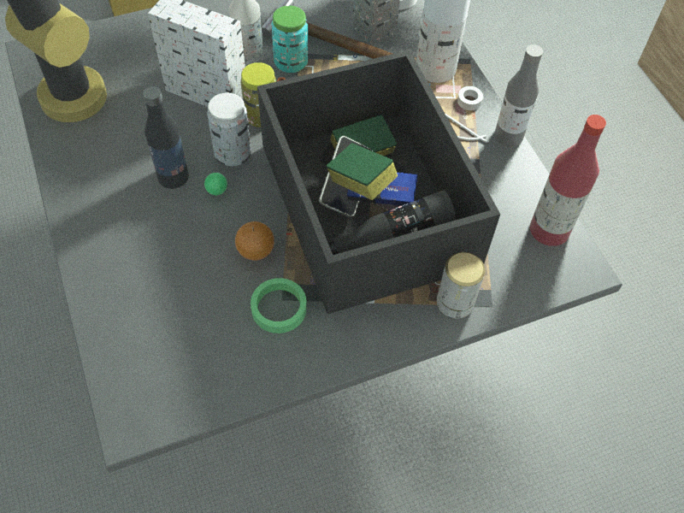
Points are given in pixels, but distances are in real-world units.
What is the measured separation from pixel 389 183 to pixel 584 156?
12.77 inches

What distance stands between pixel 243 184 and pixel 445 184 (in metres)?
0.390

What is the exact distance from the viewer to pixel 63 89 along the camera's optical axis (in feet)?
5.166

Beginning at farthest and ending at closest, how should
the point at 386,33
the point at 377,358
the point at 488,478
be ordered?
the point at 488,478 > the point at 386,33 > the point at 377,358

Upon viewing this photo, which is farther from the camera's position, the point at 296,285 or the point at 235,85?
the point at 235,85

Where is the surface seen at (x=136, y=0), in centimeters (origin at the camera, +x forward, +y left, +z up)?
(273.4, 70.5, 87.8)

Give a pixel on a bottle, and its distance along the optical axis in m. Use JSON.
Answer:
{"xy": [519, 100], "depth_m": 1.500}

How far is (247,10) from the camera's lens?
1624mm

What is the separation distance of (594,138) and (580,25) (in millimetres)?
1762

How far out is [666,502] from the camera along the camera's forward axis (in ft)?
6.390

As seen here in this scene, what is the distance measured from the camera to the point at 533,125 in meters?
2.587

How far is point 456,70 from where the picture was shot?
1711 mm

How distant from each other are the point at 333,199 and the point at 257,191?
16.4 cm

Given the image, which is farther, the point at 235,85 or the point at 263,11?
the point at 263,11

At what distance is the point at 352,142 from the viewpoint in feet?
4.983

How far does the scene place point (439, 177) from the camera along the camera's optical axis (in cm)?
150.7

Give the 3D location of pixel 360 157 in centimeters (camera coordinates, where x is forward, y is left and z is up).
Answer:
(139.0, -3.2, 17.2)

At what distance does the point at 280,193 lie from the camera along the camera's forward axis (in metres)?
1.536
